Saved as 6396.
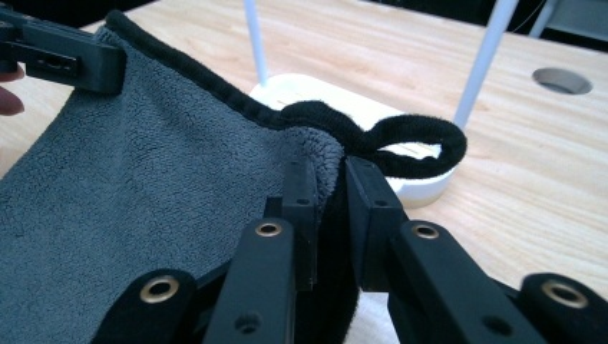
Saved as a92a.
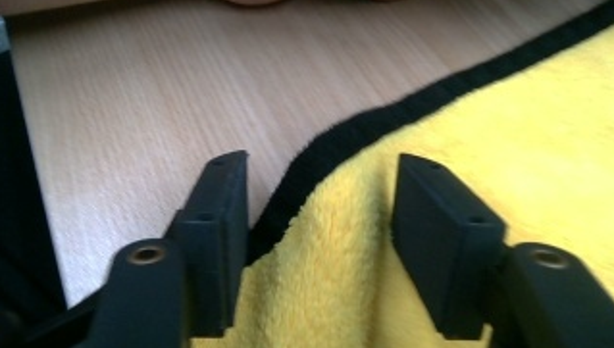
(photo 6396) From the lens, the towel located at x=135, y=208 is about 14 cm away.
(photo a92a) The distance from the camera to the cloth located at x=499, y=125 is 12 cm.
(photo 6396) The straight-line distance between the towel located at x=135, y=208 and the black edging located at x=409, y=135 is 12 cm.
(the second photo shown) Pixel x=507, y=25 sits 16 cm from the camera.
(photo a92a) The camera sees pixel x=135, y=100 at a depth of 13 cm.
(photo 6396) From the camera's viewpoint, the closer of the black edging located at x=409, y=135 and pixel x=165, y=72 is the black edging located at x=409, y=135.
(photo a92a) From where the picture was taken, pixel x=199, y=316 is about 7 cm away.
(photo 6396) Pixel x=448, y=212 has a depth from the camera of 20 cm.
